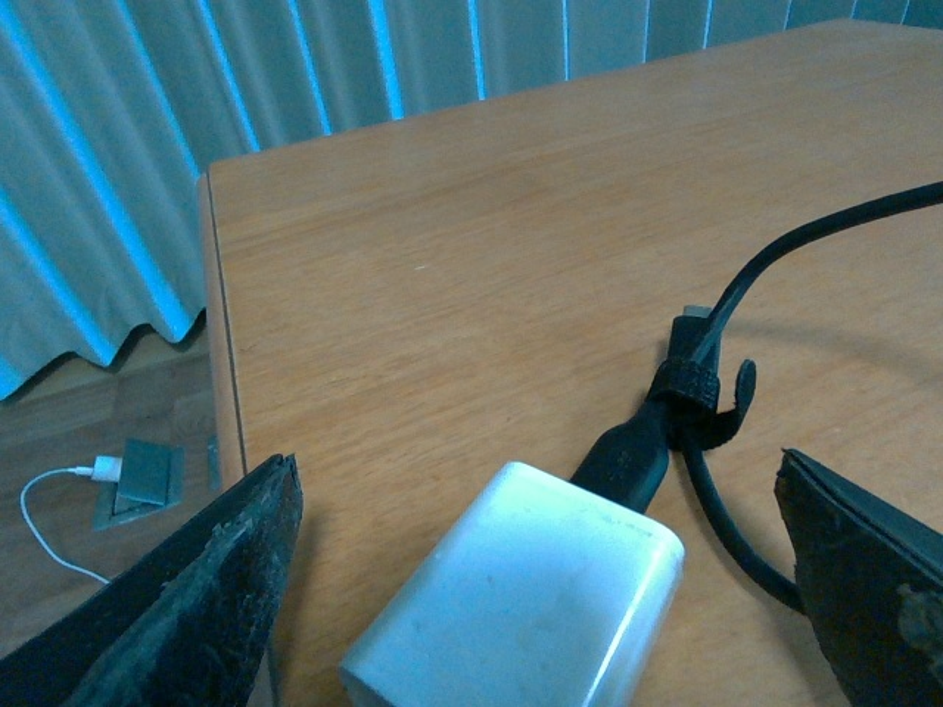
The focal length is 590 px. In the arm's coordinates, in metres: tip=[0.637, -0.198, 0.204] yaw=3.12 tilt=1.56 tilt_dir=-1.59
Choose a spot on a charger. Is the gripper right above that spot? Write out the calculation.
Charger: at (517, 598)
Where the gripper would land: (524, 508)
Gap right in the image ≈ -0.003 m
Gap up in the image ≈ -0.017 m
Image right, in the arm's axes = (cos(yaw), sin(yaw)) = (cos(3.12), sin(3.12)) = (-1.000, 0.022)
Image up, in the arm's axes = (-sin(yaw), cos(yaw)) = (-0.022, -1.000)
Move = gap right × image right + gap up × image up = -0.003 × (-1.000, 0.022) + (-0.017) × (-0.022, -1.000) = (0.003, 0.017) m
Target = tip + move = (0.637, -0.198) + (0.003, 0.017) = (0.640, -0.181) m
Distance to move = √(0.003² + 0.017²) = 0.017 m
Lined up (within 0.02 m)? 0.017 < 0.02, so yes
